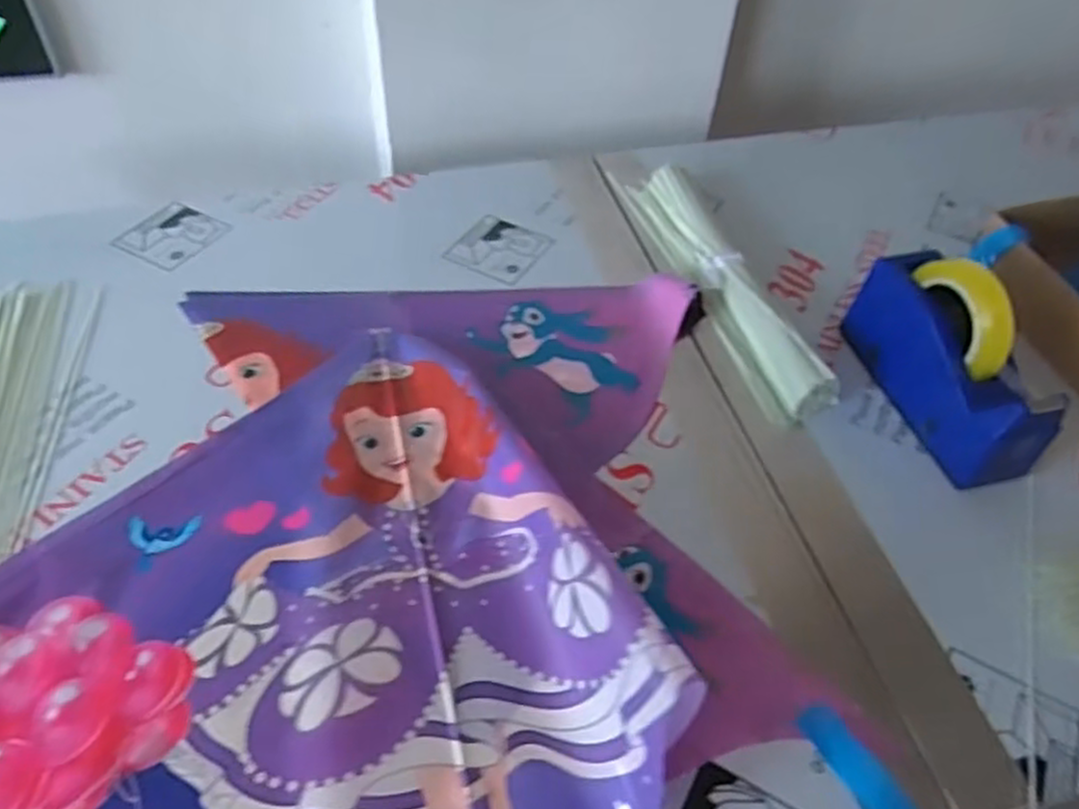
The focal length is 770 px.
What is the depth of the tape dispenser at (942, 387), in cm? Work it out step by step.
Edge pixels: (868, 271), (1028, 473)
True size ≈ 22.8 cm
Size in pixels = √((1028 - 868)² + (473 - 271)²) = 258 px
Distance from the camera = focal length × true size / size in pixels = 770 × 22.8 / 258 = 68.0 cm
